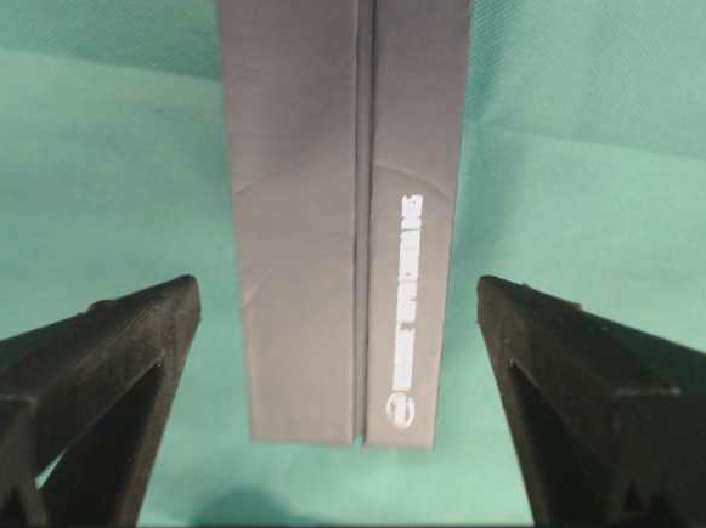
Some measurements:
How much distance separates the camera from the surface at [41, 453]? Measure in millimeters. 90
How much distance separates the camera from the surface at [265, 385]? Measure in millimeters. 222
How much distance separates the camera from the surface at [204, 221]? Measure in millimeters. 298
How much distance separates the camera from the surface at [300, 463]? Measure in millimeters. 358
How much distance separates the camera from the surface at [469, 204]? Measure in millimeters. 286
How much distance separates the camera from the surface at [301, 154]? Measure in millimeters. 185
